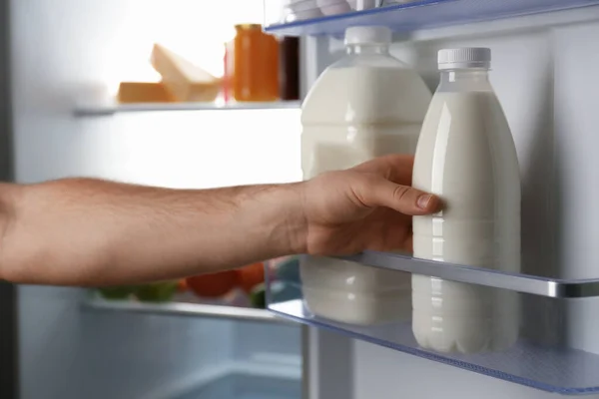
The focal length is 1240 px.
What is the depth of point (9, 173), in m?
1.616
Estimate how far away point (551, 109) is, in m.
1.004
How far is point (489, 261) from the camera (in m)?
0.958
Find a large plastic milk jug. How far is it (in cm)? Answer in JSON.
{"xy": [350, 139], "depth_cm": 106.2}
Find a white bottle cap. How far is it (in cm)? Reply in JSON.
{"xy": [464, 58], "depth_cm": 95.8}
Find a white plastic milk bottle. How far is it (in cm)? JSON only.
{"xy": [469, 209], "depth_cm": 95.9}
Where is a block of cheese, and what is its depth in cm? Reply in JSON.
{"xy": [184, 77], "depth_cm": 160.7}
